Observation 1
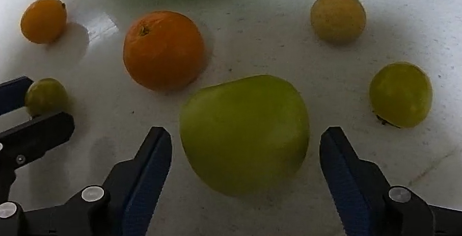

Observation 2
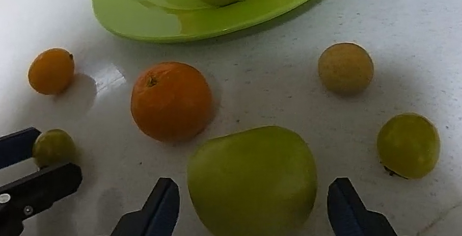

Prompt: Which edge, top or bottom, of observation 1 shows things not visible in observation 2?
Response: Bottom.

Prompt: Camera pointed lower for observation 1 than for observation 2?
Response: Yes.

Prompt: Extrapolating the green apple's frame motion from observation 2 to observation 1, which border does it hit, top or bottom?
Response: Top.

